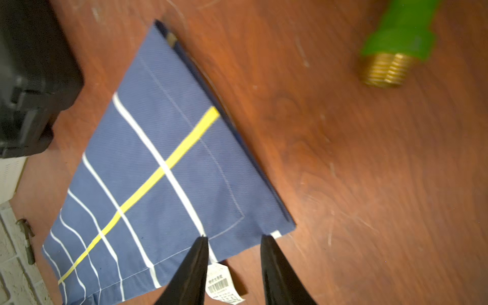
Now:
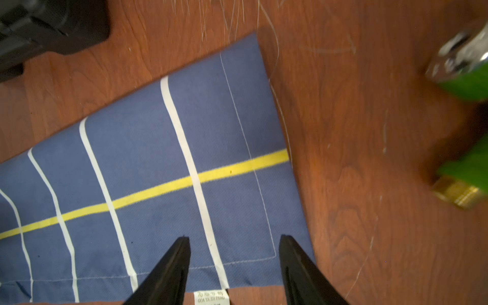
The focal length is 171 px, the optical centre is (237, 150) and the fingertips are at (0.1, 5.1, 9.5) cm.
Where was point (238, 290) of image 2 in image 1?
[233, 258]
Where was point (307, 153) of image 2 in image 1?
[239, 103]
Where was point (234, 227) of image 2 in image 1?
[206, 198]
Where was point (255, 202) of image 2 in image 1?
[212, 167]
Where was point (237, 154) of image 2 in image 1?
[183, 130]
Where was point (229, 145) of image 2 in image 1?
[174, 125]
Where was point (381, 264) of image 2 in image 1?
[351, 189]
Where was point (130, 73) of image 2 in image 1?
[104, 102]
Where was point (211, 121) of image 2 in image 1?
[156, 110]
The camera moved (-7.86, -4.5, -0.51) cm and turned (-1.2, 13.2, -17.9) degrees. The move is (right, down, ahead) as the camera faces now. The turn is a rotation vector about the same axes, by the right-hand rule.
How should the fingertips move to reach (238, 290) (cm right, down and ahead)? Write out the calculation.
Match in image 1: (233, 258)
Lens distortion: small
Without the rotation = (233, 258) rotated by (1.2, -13.2, 17.9) degrees = (159, 246)
Parallax in x = 159 - 238 = -79 px
Pixels from centre = 159 - 237 = -78 px
Depth = (focal length * move right - pixels from centre * move ahead) / parallax = (171 * (-7.86) - (-78) * (-0.51)) / (-79) = (-1344.06 - 39.78) / (-79) = -1383.84 / (-79) = 17.5 cm
Right of the camera: about 0.2 cm
Down from the camera: about 13.4 cm
Offset = (right, down, depth) - fingertips = (0.2, 13.4, 17.5) - (0.1, 5.1, 9.5) = (0.1, 8.3, 8.0) cm
Between the fingers? no
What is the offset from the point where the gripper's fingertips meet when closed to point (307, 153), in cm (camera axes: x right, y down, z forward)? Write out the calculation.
Match in image 1: (239, 103)
Lens distortion: small
Without the rotation = (239, 103) rotated by (1.2, -13.2, 17.9) degrees = (215, 95)
Parallax in x = 215 - 307 = -92 px
Pixels from centre = 215 - 237 = -22 px
Depth = (focal length * move right - pixels from centre * move ahead) / parallax = (171 * (-7.86) - (-22) * (-0.51)) / (-92) = (-1344.06 - 11.22) / (-92) = -1355.28 / (-92) = 14.7 cm
Right of the camera = (x - centre x) * depth / focal length = (307 - 237) * 14.7 / 171 = 6.0 cm
Down from the camera = (y - centre y) * depth / focal length = (153 - 150) * 14.7 / 171 = 0.3 cm
Offset = (right, down, depth) - fingertips = (6.0, 0.3, 14.7) - (0.1, 5.1, 9.5) = (5.9, -4.8, 5.2) cm
Between the fingers? no
